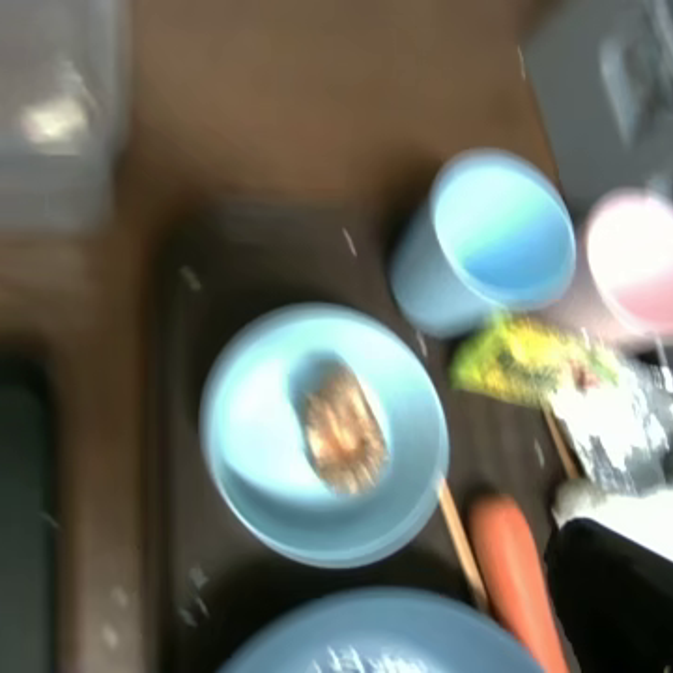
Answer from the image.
- Looking at this photo's reflection in a mirror, which side of the picture is the light-blue cup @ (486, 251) on, left or right?
- Left
- If this photo were printed and then turned round through a half circle, which side would the light-blue cup be on, left or right?
- Left
